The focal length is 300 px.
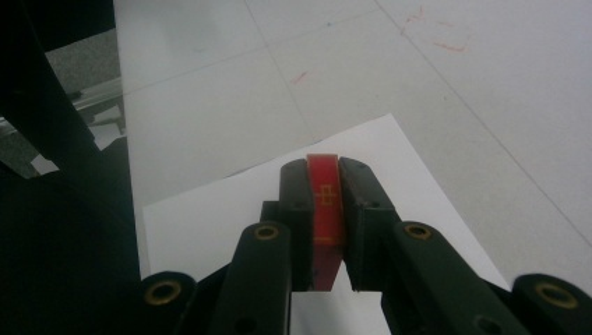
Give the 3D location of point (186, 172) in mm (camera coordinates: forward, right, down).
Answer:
(174, -62, 3)

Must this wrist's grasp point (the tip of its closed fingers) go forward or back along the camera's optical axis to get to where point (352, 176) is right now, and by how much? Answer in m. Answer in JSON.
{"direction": "back", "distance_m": 0.021}

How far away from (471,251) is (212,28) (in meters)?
0.226

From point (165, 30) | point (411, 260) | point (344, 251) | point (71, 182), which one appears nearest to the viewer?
point (411, 260)

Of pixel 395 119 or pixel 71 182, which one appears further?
pixel 71 182

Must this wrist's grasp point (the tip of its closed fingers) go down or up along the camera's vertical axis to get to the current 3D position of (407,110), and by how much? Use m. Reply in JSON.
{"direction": "up", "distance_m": 0.040}

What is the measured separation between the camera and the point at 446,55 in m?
0.198

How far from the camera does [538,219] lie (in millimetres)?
142

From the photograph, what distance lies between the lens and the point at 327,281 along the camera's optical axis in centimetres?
10.2

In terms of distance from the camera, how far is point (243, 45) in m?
0.221

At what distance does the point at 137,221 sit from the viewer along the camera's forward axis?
0.161 metres

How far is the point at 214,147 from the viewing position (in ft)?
0.592

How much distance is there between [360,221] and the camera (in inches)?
2.96

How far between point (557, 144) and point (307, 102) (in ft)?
0.453

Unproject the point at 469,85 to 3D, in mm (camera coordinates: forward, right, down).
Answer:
(184, 106, -50)

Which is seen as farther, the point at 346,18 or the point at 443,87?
the point at 346,18

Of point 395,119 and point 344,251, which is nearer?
point 344,251

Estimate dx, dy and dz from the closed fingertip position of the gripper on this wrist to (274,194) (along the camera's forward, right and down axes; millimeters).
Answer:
(48, -20, 8)

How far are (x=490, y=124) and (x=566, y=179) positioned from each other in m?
0.044

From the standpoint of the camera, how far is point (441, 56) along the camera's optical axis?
0.198 meters

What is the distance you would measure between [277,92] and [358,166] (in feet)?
0.370

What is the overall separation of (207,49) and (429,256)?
0.701ft

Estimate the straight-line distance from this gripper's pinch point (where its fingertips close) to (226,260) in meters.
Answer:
0.066

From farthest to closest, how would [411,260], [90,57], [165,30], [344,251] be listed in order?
[90,57] > [165,30] > [344,251] > [411,260]

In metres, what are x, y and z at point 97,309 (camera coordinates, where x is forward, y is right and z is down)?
(0.145, -0.096, 0.069)

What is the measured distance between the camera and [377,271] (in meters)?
0.076

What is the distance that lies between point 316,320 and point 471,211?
0.090m
